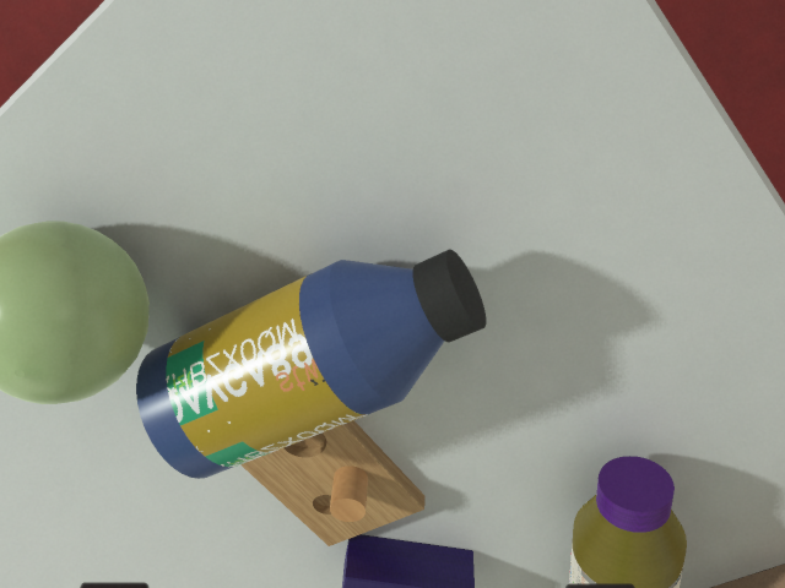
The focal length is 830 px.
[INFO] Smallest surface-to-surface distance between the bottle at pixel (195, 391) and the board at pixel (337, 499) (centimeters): 1.2
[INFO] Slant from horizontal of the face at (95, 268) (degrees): 78
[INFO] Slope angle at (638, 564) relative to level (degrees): 26
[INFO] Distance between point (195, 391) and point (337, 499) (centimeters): 9.6
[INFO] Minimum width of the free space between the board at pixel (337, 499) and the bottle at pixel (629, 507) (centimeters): 6.7
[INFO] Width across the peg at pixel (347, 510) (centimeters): 1.6
